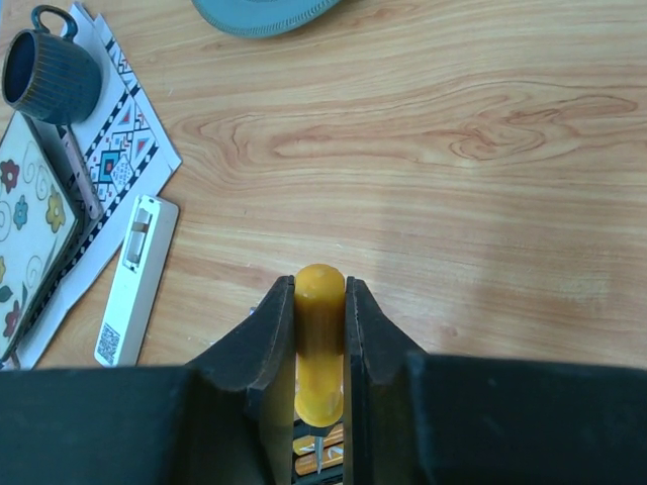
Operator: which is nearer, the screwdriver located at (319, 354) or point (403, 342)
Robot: point (403, 342)
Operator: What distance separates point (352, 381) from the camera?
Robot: approximately 0.066 m
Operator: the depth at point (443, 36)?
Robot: approximately 0.243 m
